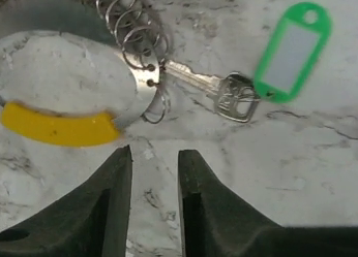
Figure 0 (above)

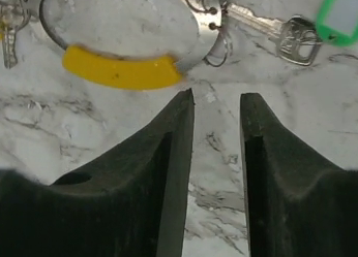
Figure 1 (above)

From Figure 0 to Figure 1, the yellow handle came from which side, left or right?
left
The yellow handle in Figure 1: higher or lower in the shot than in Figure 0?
higher
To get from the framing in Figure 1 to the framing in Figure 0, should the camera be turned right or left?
right
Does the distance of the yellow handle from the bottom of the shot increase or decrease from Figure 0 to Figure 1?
increase
